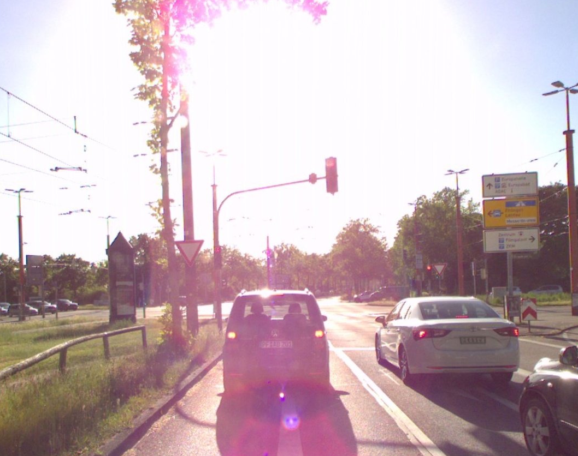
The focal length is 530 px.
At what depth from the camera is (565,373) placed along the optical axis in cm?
442

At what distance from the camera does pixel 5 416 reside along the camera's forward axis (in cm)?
465

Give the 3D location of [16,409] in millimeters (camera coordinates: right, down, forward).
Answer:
(-2763, 1806, 5055)

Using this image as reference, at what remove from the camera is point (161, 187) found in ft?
41.2

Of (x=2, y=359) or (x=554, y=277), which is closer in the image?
(x=2, y=359)

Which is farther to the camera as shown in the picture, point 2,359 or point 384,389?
point 2,359

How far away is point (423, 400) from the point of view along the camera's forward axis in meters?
7.46

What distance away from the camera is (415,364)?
8.36m

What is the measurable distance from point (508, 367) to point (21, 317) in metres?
51.4

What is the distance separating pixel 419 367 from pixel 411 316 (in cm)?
104

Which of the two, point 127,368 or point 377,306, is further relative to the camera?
point 377,306

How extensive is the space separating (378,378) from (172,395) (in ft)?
12.6

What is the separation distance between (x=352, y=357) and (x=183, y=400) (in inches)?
234

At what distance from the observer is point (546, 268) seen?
66.0 meters

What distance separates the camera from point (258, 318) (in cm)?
967

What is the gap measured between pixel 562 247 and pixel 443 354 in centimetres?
6385

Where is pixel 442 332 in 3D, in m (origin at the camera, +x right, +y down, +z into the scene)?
(2.35, 1.61, 8.18)

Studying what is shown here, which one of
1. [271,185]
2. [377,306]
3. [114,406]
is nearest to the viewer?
[114,406]

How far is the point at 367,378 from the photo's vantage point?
30.2 feet

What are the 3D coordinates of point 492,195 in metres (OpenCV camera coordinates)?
(8.45, -1.26, 22.88)

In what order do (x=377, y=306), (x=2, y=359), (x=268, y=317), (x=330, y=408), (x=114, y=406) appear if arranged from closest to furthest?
(x=114, y=406) < (x=330, y=408) < (x=268, y=317) < (x=2, y=359) < (x=377, y=306)

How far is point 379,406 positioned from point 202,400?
8.28 feet

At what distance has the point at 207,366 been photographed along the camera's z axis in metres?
10.4
